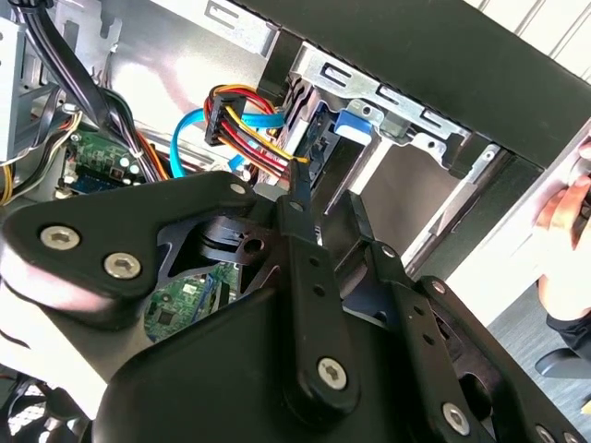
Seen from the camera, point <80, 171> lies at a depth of 32 cm.
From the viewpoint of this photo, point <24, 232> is 6 cm away.
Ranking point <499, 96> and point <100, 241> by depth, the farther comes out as point <499, 96>.
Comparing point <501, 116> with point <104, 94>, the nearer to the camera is point <501, 116>.
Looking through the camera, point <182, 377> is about 6 cm away.
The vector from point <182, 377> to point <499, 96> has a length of 15 cm.
